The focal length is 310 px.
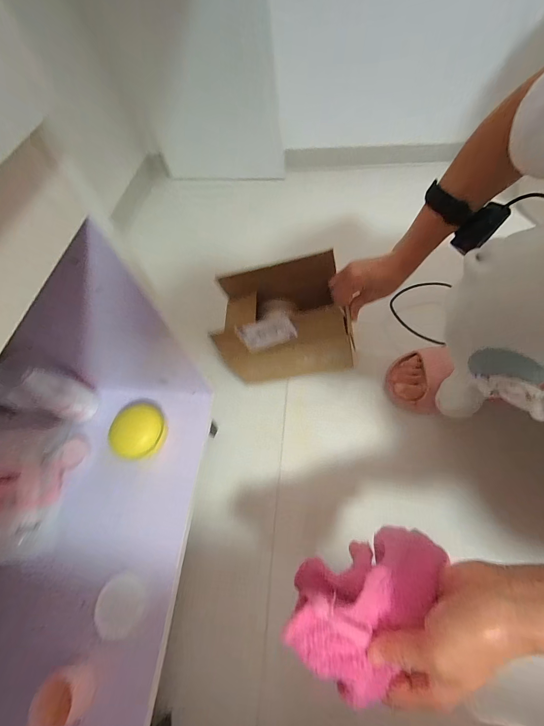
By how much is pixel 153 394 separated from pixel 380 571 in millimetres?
371

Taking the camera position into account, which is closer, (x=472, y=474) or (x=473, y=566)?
(x=473, y=566)

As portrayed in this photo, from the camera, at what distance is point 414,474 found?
466 millimetres

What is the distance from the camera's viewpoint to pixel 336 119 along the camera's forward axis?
0.743 m

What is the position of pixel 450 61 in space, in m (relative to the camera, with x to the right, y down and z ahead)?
(0.346, -0.584, 0.544)

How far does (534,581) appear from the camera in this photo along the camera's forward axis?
216 millimetres

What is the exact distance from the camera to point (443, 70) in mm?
564

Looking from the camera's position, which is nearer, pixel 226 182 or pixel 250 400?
pixel 250 400

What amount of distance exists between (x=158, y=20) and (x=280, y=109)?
306 mm

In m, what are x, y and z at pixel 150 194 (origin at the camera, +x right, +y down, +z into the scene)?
(-0.369, -0.520, 0.929)

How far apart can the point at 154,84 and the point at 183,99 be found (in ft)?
0.226

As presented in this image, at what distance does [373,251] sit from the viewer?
1.008 meters

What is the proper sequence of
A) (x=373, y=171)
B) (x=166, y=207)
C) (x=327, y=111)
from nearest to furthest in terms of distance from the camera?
1. (x=327, y=111)
2. (x=373, y=171)
3. (x=166, y=207)

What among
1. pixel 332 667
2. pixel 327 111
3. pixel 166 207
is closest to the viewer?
pixel 332 667

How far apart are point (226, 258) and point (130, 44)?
0.553 metres

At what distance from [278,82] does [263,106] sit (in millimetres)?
97

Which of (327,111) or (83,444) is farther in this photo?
(327,111)

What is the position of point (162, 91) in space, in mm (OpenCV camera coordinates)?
(-271, -678, 740)

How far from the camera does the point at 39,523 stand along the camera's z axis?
383 millimetres

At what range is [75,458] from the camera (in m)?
0.417

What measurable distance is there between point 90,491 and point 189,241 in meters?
0.877

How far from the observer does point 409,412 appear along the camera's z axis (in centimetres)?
48.5

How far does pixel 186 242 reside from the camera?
1057 millimetres
